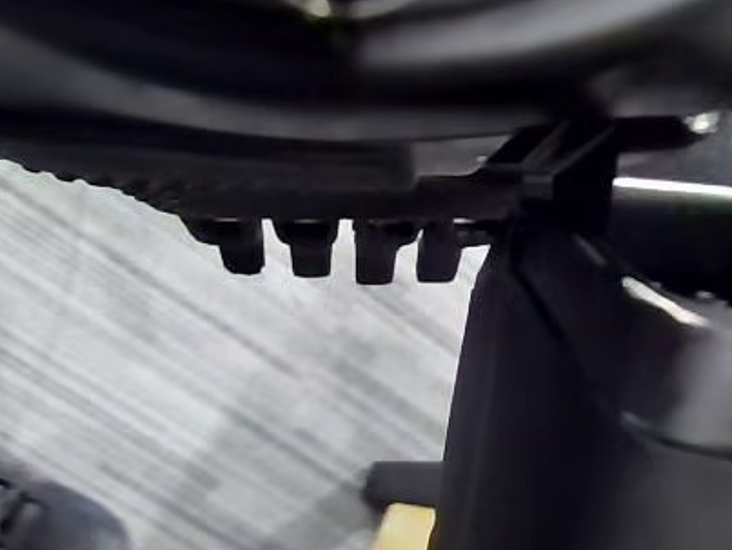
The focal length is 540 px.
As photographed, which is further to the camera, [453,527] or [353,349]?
[353,349]

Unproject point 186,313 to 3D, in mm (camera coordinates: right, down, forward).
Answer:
(-205, 45, 608)

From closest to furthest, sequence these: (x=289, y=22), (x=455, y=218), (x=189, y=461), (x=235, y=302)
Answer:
(x=289, y=22)
(x=455, y=218)
(x=189, y=461)
(x=235, y=302)

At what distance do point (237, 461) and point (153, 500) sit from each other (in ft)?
0.302

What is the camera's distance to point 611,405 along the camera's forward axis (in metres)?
0.046

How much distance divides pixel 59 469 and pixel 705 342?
60.8 cm

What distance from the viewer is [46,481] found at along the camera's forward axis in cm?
50.6

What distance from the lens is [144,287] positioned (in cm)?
59.9

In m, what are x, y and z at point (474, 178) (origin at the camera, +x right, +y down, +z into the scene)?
(0.013, -0.011, 0.067)

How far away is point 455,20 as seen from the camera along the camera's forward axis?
0.045 m

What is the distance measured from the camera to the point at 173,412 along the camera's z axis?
1.872ft

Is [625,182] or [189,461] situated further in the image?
[189,461]

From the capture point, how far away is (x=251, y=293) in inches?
25.40

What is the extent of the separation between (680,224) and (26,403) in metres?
0.609

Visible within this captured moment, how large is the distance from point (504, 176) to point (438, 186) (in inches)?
0.40

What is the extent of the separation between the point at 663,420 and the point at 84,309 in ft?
2.025

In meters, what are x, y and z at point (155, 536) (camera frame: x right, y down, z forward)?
(-0.216, 0.269, 0.529)

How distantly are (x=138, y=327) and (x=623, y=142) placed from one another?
600mm

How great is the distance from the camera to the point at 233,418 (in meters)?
0.593

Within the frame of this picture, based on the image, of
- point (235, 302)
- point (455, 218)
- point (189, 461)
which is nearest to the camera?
point (455, 218)

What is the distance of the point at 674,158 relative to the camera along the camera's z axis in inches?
2.19

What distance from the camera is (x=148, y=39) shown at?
0.152ft

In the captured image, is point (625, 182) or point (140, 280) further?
point (140, 280)
